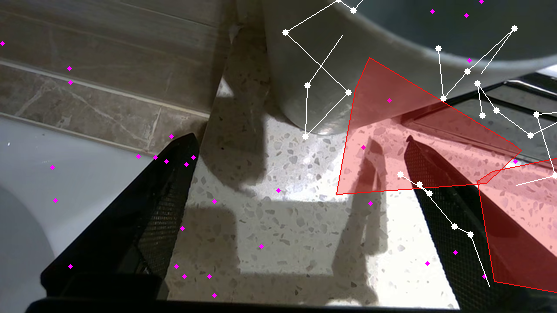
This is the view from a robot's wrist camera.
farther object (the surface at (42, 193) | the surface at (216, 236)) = surface at (42, 193)
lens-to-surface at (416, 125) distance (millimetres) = 147
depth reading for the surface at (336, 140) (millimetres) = 154
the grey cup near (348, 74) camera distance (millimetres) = 59
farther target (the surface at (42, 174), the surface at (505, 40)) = surface at (42, 174)
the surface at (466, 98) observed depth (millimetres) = 103
